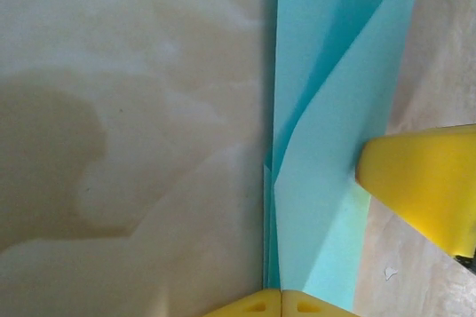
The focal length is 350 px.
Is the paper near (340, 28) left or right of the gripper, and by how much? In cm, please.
It comes to 1.7 cm right.
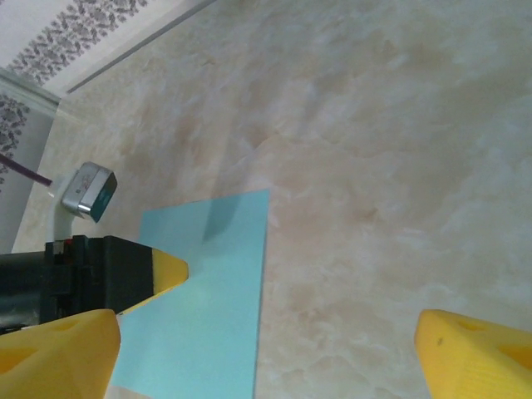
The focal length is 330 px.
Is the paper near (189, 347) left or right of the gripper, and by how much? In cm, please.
It comes to 7.2 cm left.
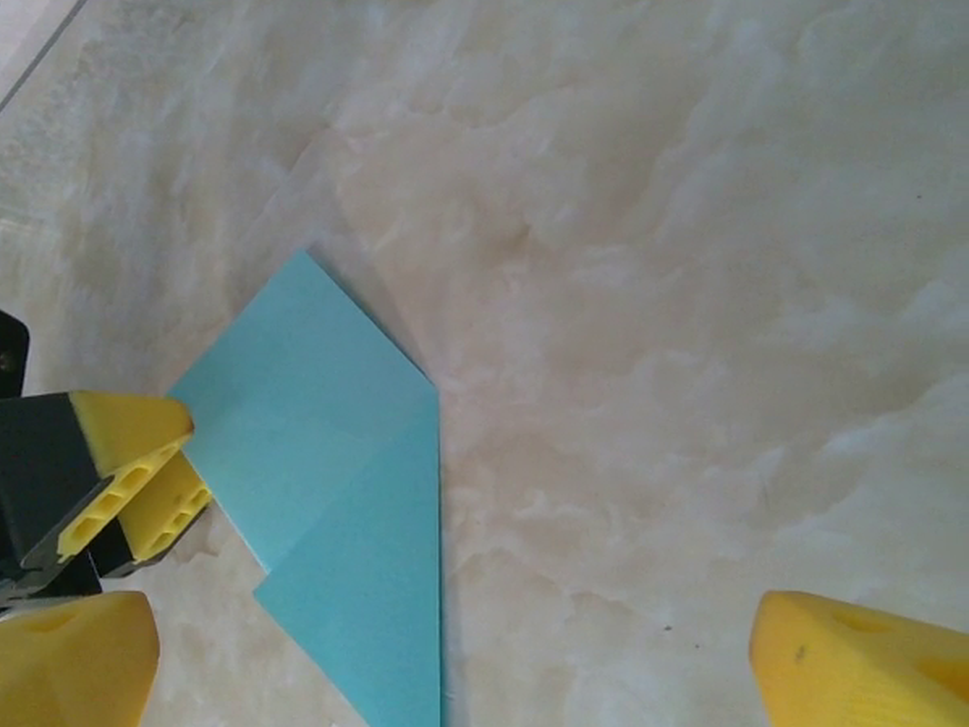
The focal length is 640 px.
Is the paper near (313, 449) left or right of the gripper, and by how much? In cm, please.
It comes to 5.3 cm left.
